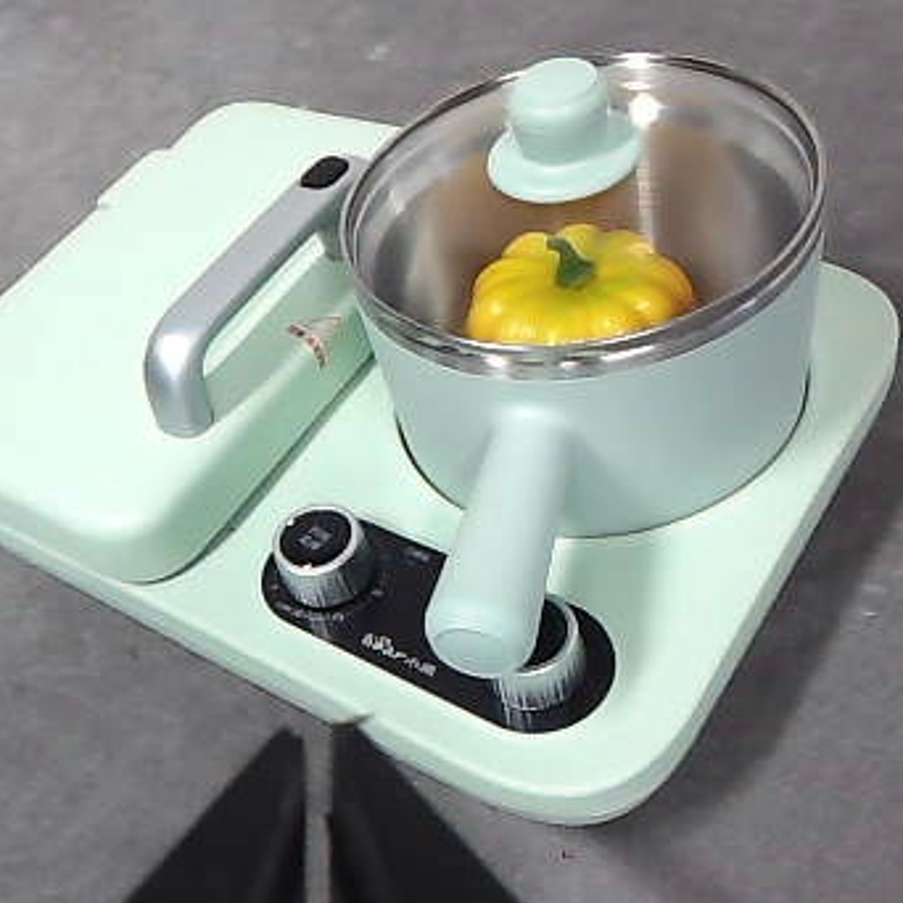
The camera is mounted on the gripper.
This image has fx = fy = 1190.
Which one is closer to the lens, the pumpkin or the small steamer, in this image?
Answer:
The small steamer.
Distance between the lid at (587, 180) and the small steamer at (608, 394) please
Answer in cm.
Answer:
7.0 cm.
real length of the lid, in cm?
Answer:
15.2 cm.
Guess how far the lid is from the lens. Answer in cm.
Answer:
37.5 cm.
